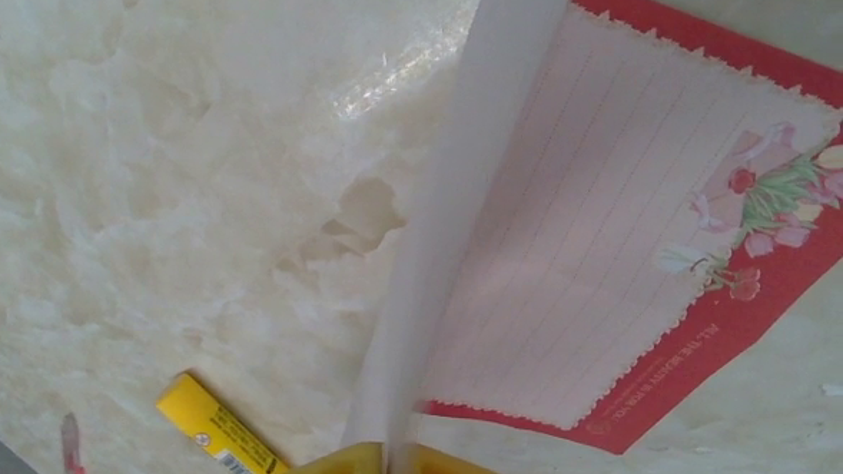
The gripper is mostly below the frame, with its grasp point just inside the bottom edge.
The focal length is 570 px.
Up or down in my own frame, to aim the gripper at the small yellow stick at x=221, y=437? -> It's down.
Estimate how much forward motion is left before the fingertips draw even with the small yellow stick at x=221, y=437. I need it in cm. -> I'd say 18.1 cm.
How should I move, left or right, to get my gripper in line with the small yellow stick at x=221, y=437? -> Should be left.
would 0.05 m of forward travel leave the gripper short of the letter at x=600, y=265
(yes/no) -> Yes.
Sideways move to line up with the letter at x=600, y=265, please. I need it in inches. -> It's 2.9 in right.
